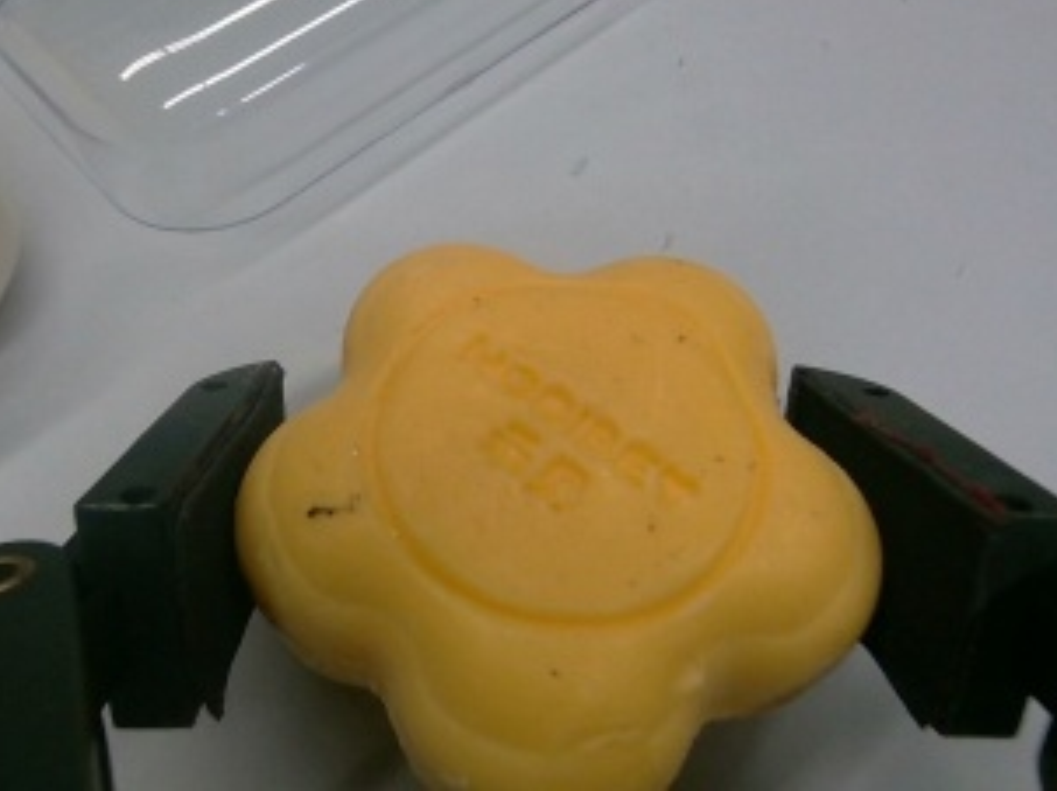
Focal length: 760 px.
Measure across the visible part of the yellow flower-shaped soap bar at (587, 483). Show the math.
Physical size ≈ 5.1 cm
Edges: (326, 673), (771, 350)
Size in pixels = sqrt((771 - 326)^2 + (673 - 350)^2) = 550 px
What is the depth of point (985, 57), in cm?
15.2
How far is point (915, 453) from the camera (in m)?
0.071
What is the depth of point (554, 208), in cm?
13.5
